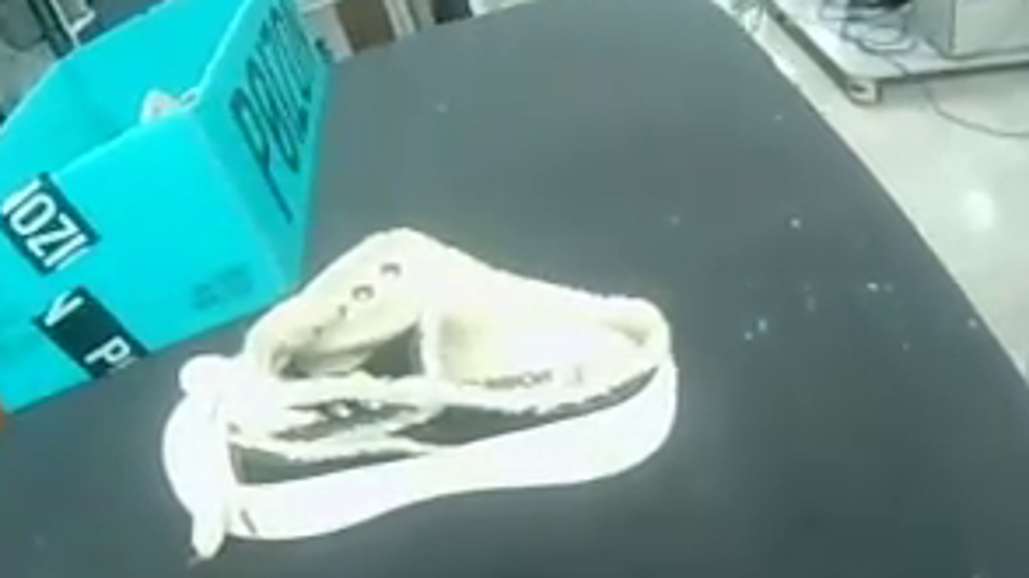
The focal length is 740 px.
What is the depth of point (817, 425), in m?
0.325
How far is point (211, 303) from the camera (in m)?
0.463
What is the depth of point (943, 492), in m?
0.286
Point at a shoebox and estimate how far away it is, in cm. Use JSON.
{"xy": [138, 208], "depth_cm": 39.9}
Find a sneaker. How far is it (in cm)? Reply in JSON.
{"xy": [439, 411], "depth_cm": 29.1}
